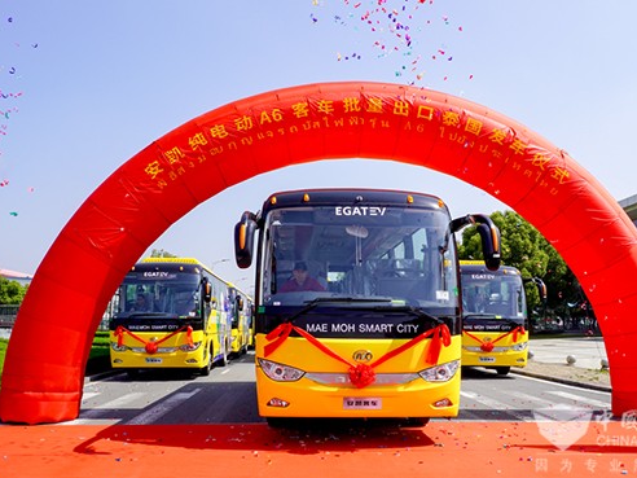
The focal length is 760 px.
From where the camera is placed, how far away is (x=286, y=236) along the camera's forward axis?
954 centimetres

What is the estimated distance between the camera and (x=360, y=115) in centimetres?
1216

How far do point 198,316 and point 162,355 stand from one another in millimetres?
1299

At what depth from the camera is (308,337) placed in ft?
28.9

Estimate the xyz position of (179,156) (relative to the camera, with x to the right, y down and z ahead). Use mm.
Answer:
(-2164, -1290, 11851)

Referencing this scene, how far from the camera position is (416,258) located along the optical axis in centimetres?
935

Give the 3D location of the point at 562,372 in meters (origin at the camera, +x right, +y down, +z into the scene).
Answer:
(7.07, 3.87, 21.67)

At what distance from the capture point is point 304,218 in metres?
9.56

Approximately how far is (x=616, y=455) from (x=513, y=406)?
16.1 ft

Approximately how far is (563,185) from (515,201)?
81 centimetres

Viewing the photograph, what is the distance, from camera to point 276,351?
29.1 ft

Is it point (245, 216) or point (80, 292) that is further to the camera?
point (80, 292)

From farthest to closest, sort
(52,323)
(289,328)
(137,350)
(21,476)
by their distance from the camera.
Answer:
1. (137,350)
2. (52,323)
3. (289,328)
4. (21,476)

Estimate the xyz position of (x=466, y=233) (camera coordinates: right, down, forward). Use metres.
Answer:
(12.25, -0.43, 62.07)

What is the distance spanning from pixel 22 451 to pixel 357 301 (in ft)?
13.8

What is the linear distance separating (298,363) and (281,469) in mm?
1505

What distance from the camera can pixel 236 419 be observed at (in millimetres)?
11615

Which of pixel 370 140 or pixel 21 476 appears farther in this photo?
pixel 370 140

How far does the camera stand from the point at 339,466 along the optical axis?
7681 mm

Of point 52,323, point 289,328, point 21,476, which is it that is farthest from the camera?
point 52,323

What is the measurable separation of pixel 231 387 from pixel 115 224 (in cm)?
666

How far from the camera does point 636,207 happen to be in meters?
59.2
